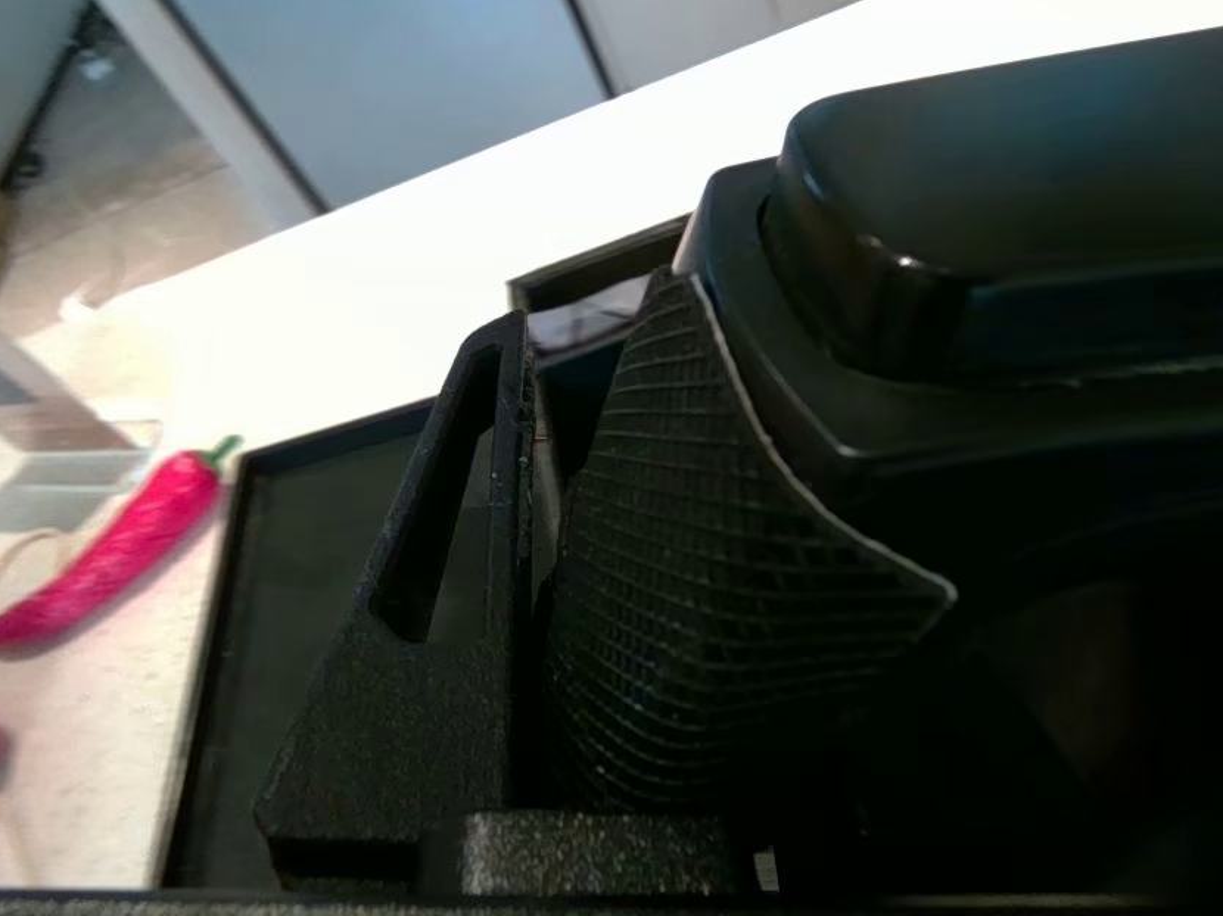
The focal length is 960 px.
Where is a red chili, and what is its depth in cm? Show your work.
Location: (106, 547)
Edge pixels: (5, 650), (230, 451)
Size in pixels = sqrt((230 - 5)^2 + (650 - 451)^2) = 300 px
Actual size: about 15.1 cm
Distance = focal length * actual size / size in pixels = 960 * 15.1 / 300 = 48.3 cm
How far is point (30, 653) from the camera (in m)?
0.482
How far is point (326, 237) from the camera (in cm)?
61.2
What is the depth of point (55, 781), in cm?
42.5
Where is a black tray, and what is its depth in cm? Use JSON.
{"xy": [263, 594], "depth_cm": 43.9}
